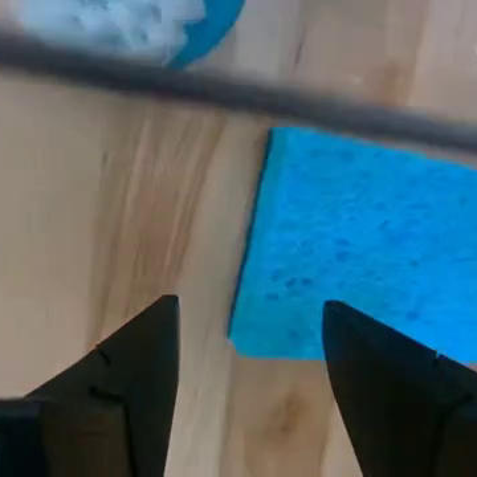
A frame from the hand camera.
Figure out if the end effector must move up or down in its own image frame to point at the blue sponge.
Up.
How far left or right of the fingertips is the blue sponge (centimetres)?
Right: 4.7 cm.
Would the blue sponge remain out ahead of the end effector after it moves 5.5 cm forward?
No.
